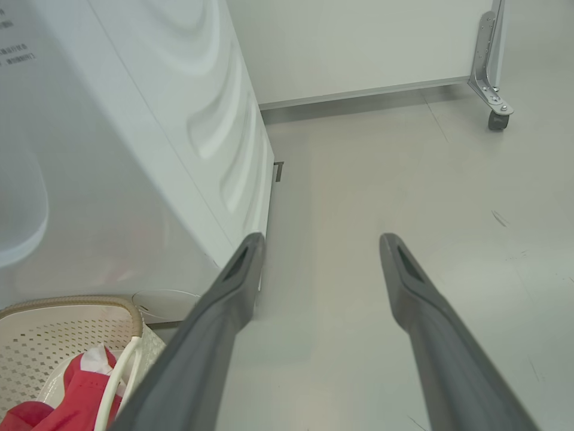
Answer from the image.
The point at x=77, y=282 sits 40 cm from the camera.
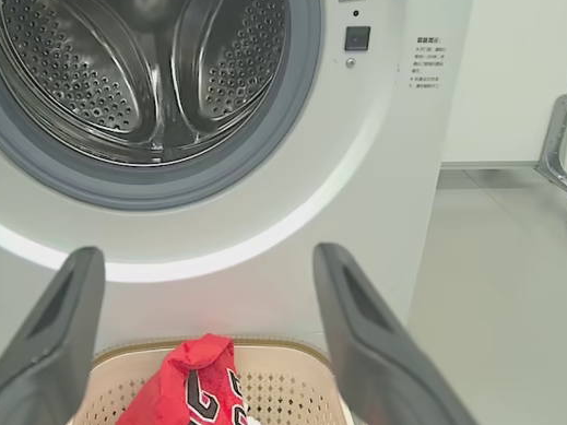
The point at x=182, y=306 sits 56 cm from the camera.
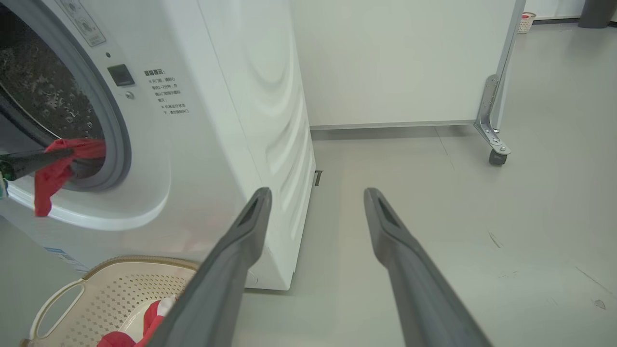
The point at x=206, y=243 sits 40 cm from the camera.
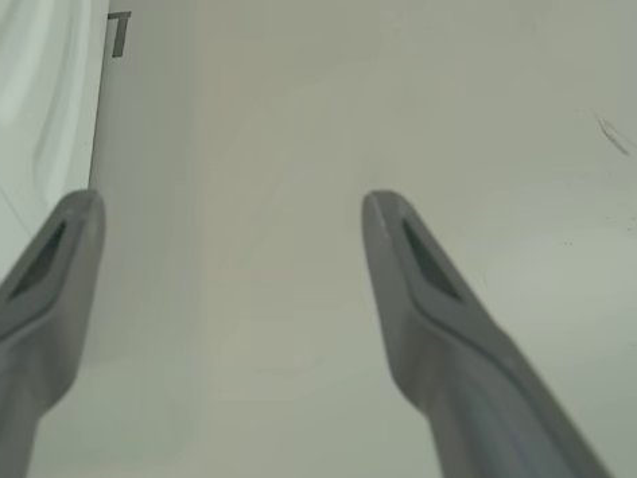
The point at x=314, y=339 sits 50 cm from the camera.
